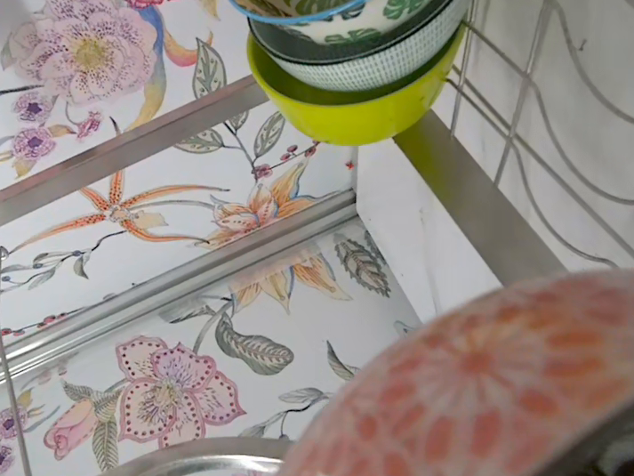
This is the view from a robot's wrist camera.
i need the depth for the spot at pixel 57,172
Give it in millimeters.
371 mm.
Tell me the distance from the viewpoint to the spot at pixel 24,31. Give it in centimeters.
43.7 cm.
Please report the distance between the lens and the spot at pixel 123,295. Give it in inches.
29.6 in.
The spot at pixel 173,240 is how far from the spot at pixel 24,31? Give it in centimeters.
32.4 cm.
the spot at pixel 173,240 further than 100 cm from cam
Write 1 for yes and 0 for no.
0
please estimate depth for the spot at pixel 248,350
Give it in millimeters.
746 mm.
